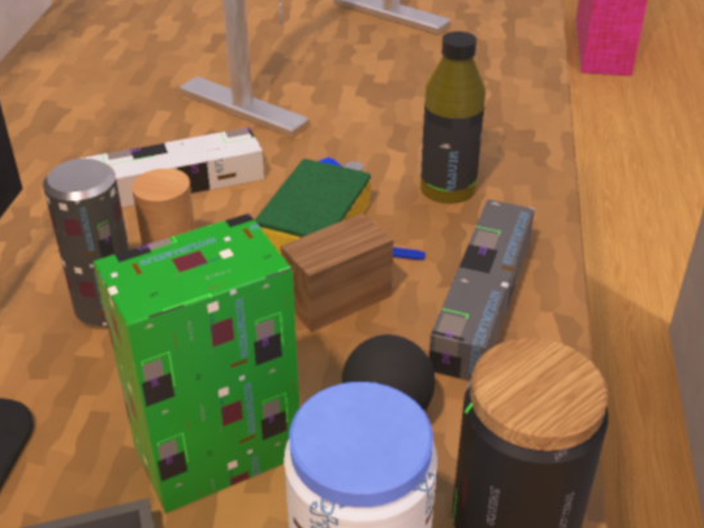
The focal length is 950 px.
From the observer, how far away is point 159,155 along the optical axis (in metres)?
0.900

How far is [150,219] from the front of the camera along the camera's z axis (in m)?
0.765

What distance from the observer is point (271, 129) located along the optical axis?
3.270 ft

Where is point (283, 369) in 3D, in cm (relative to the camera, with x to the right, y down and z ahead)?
(-4.4, 6.7, 60.3)

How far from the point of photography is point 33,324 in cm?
76.9

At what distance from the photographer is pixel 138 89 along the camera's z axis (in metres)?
1.068

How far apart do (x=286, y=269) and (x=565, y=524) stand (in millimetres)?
224

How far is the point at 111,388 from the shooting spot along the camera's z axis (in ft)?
2.348

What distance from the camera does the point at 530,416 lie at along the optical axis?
1.709 ft

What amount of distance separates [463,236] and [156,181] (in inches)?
10.97

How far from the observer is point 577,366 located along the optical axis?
1.806 ft

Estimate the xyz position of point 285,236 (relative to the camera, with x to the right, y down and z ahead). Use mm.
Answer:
(-57, -24, 817)

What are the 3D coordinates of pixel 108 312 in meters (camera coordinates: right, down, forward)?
(-0.147, 0.029, 0.571)

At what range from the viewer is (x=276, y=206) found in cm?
83.7
